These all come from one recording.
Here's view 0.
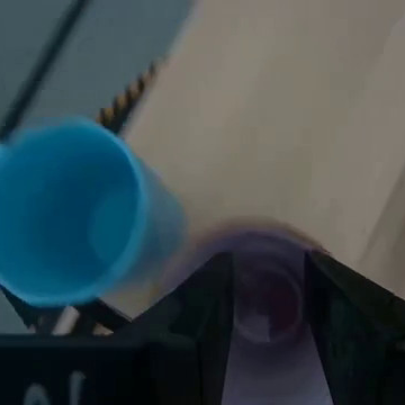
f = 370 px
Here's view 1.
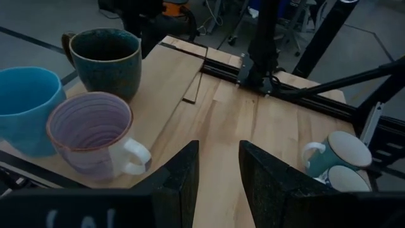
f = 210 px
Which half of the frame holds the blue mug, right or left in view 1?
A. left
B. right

A

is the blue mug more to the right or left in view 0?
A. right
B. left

B

